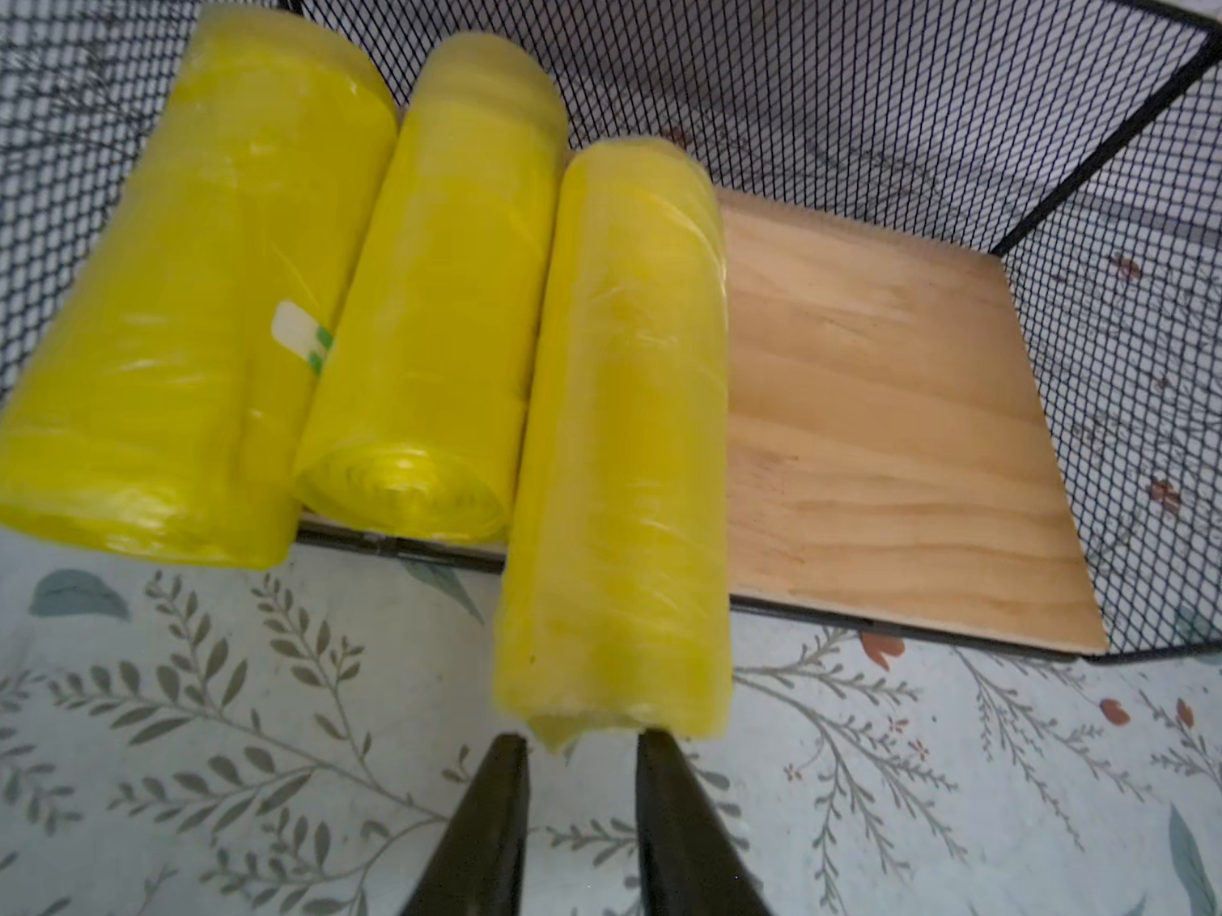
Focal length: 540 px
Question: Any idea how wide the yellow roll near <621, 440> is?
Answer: Around 43 mm across.

